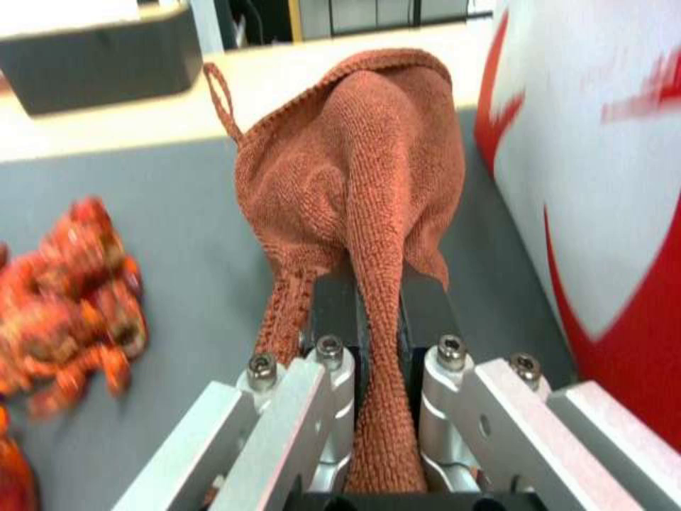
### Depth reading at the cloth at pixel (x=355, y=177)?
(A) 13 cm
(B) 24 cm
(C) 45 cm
A

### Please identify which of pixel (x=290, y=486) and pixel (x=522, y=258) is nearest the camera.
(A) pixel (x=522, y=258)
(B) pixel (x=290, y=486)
B

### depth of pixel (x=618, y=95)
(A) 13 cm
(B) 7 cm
A

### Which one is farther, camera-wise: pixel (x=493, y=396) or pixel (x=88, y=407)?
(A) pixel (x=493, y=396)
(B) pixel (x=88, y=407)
B

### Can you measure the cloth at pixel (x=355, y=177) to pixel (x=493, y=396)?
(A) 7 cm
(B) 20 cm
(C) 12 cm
A

